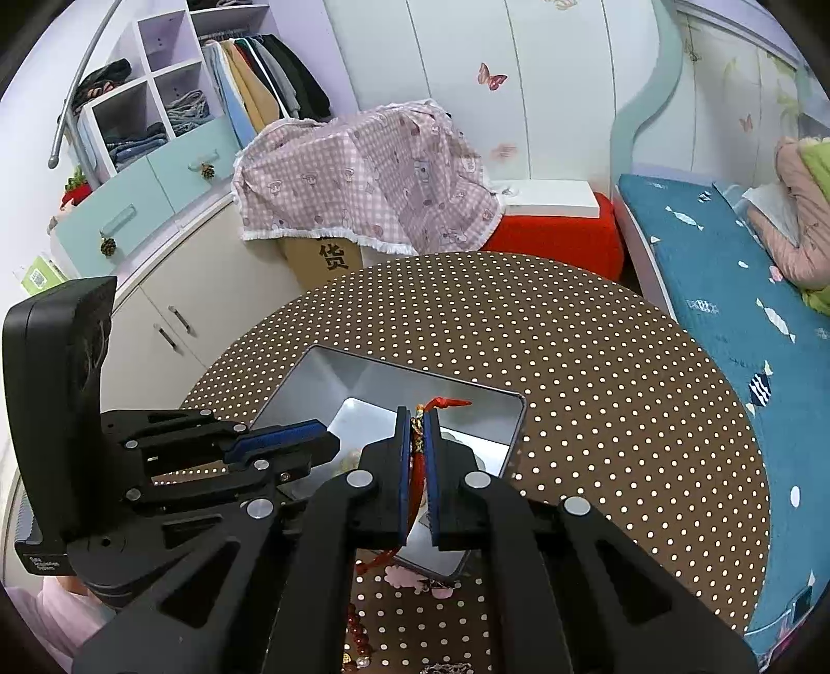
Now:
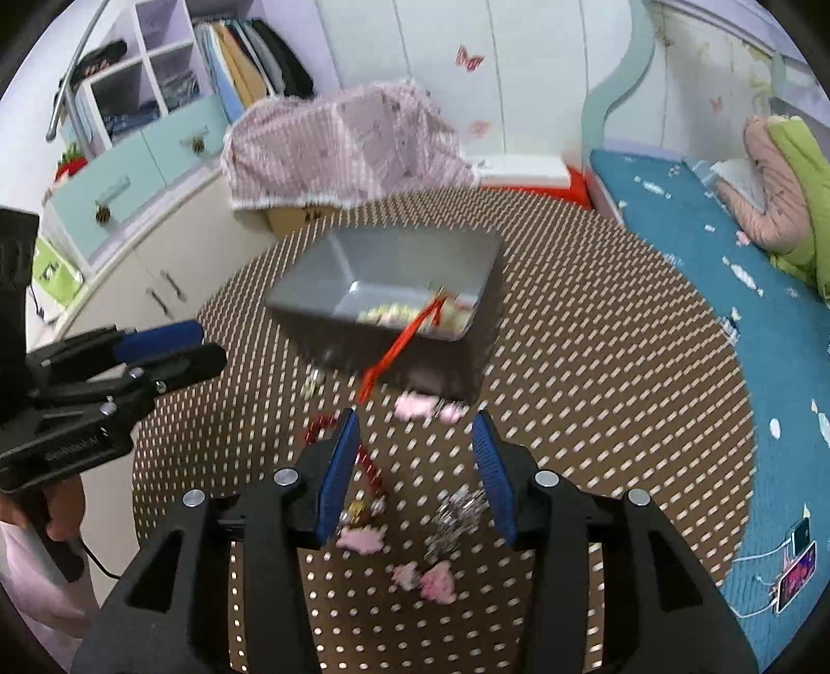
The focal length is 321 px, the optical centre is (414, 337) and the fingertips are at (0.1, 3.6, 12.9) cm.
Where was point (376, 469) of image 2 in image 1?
[363, 628]
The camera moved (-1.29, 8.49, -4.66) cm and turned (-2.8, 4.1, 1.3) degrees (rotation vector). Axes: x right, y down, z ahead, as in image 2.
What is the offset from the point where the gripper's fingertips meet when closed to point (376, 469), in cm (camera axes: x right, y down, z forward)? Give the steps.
Same point in image 1: (363, 628)
Lens distortion: too large to triangulate
Depth by eye: about 17.8 cm
Right of the camera: about -2.3 cm
Down from the camera: about 7.9 cm
Offset = (right, down, depth) - fingertips = (-2.3, 7.9, 17.8) - (0.1, 3.6, 12.9) = (-2.4, 4.3, 4.9) cm
Is that point where the fingertips would close? no
